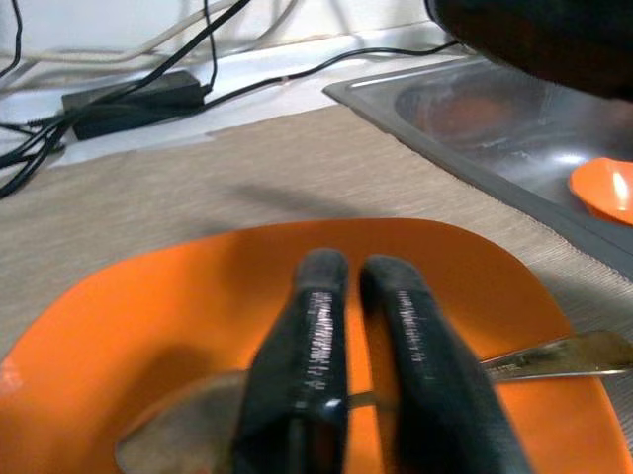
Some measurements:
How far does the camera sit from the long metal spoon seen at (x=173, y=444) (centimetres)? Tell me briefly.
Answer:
Measured from the camera, the long metal spoon seen at (x=173, y=444) is 12.5cm away.
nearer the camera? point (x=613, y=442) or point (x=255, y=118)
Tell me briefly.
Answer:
Measured from the camera, the closer of point (x=613, y=442) and point (x=255, y=118) is point (x=613, y=442).
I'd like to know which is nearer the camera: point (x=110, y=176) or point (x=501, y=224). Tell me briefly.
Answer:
Comparing point (x=110, y=176) and point (x=501, y=224), the smaller distance from the camera belongs to point (x=501, y=224).
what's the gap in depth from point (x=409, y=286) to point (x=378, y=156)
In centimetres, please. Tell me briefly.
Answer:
Point (x=378, y=156) is more remote from the camera than point (x=409, y=286) by 24.9cm.
